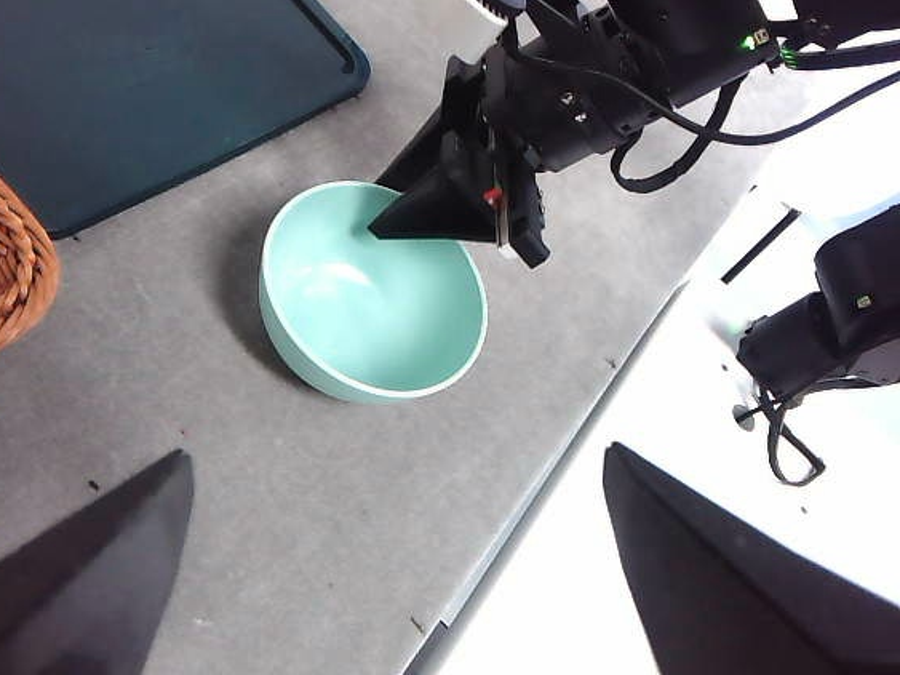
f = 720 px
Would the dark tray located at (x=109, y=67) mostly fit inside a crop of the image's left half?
yes
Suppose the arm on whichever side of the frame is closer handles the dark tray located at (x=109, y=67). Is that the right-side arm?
no
